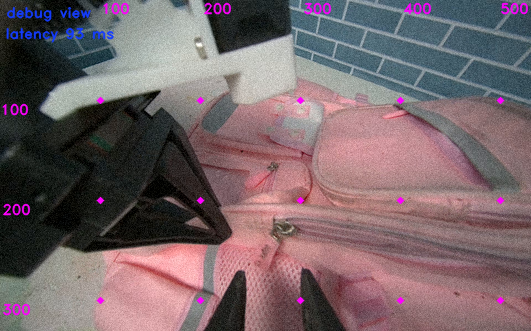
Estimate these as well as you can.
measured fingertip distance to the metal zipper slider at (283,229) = 33 mm.
